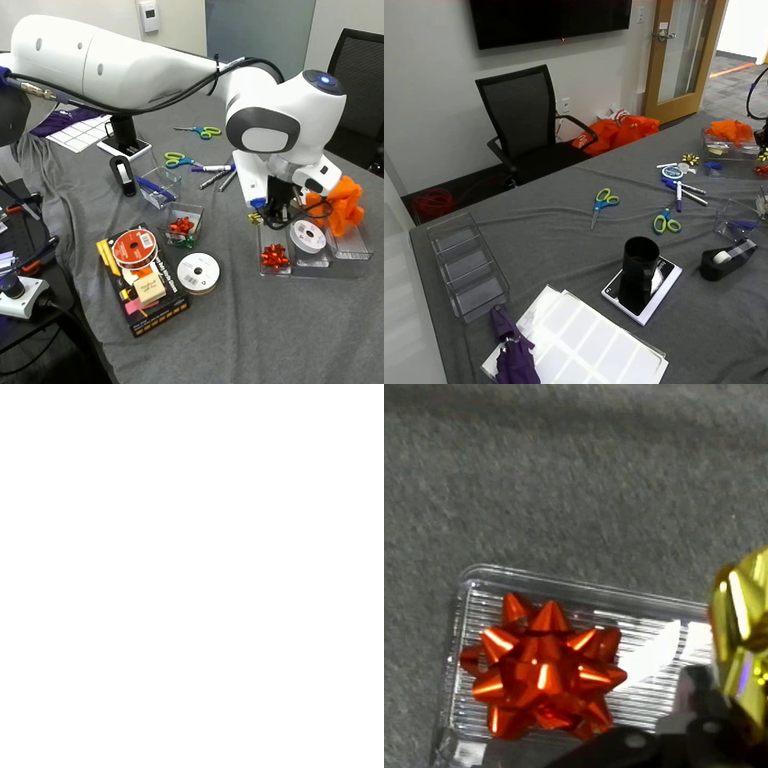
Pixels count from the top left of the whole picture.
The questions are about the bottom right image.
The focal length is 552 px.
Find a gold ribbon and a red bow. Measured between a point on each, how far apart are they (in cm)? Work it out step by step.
Gold ribbon: pixel (764, 627), depth ≈ 13.4 cm
Red bow: pixel (543, 674), depth ≈ 22.2 cm
Offset in the image plane ≈ 6.8 cm
Depth offset = 22.2 - 13.4 = 8.8 cm
Straight-line distance = √(offset in the image plane² + depth offset²) = √(6.8² + 8.8²) = 11.1 cm
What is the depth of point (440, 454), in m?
0.23
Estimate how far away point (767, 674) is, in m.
0.13
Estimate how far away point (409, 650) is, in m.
0.25
